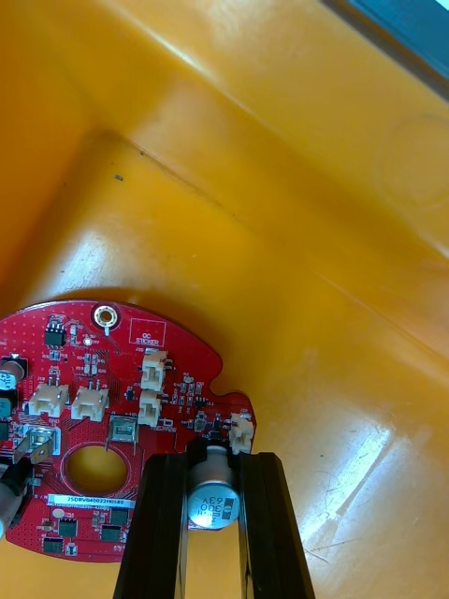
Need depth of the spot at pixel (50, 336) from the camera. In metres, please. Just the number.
0.098

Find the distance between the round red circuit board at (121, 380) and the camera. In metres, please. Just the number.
0.103

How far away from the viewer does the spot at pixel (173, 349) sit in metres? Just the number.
0.101

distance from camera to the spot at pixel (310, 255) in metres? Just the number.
0.110

